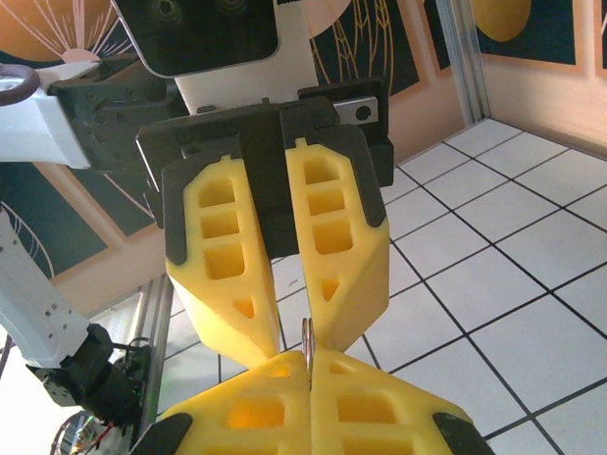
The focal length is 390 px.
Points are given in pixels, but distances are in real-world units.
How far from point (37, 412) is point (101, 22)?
0.646 meters

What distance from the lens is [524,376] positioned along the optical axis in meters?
0.357

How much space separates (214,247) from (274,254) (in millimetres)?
68

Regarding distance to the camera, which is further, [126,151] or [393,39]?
[393,39]

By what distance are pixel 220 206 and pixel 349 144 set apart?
0.147 feet

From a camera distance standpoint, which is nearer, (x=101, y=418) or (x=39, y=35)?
(x=101, y=418)

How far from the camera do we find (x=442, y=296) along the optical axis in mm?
468

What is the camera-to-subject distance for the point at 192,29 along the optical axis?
11.4 cm

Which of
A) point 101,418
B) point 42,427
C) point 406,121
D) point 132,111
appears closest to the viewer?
point 132,111

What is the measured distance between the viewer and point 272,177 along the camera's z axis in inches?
5.89

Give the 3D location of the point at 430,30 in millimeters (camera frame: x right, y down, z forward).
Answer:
(235, -363, 712)

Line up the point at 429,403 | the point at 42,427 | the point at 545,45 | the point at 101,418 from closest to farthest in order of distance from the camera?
the point at 429,403 < the point at 101,418 < the point at 545,45 < the point at 42,427

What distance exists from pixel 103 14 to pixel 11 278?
0.433m

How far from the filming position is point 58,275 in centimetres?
78.4

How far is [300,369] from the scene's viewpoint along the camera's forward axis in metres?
0.080

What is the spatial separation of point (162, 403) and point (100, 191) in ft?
1.344

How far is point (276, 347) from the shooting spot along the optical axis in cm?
9.5

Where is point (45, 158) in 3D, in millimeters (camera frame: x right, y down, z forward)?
(-169, -45, 252)

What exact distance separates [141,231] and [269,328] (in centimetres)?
75.1

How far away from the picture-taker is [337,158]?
120mm

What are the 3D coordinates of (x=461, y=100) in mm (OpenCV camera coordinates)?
(320, -258, 784)

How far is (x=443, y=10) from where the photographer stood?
69.2 centimetres

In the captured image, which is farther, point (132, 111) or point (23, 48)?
point (23, 48)
